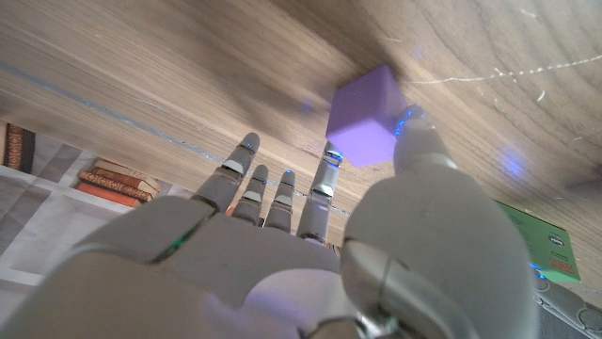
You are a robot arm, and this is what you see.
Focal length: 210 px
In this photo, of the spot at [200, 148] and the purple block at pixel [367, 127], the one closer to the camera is the purple block at pixel [367, 127].
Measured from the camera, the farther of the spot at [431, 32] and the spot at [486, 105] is the spot at [486, 105].
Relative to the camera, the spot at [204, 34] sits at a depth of 14 cm.
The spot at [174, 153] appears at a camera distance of 34 cm.
